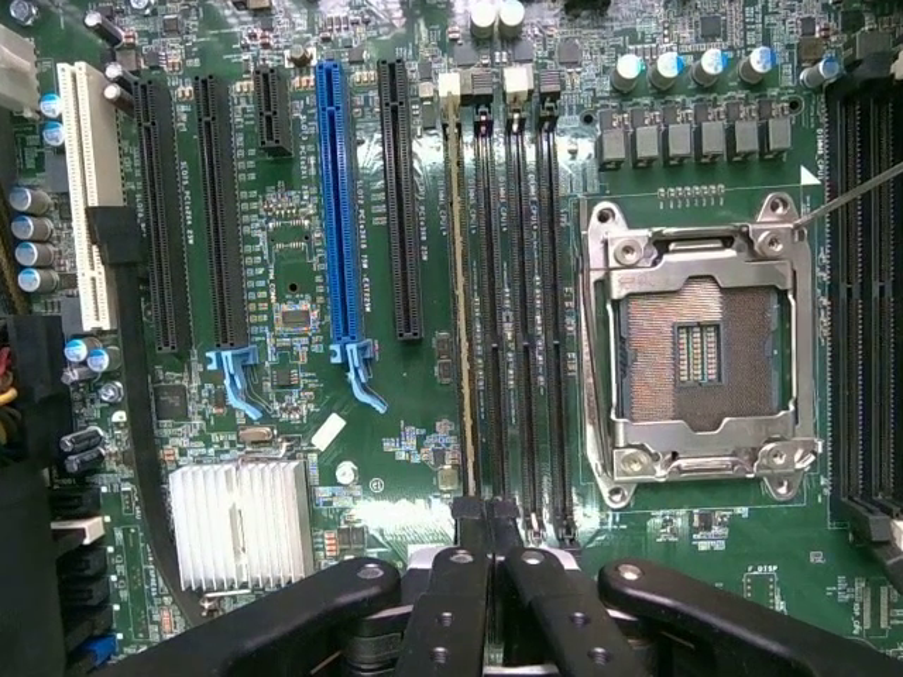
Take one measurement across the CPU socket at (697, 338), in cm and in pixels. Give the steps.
Real size ≈ 8.3 cm
Edges: (692, 227), (704, 478)
Size in pixels = √((704 − 692)² + (478 − 227)²) = 251 px
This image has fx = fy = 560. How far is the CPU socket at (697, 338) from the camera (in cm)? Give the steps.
Distance from the camera = focal length × real size / size in pixels = 560 × 8.3 / 251 = 18.5 cm
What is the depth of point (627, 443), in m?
0.185
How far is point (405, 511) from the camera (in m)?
0.195
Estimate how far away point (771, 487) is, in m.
0.188
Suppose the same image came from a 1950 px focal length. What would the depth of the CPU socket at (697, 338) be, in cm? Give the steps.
Distance from the camera = focal length × real size / size in pixels = 1950 × 8.3 / 251 = 64.5 cm
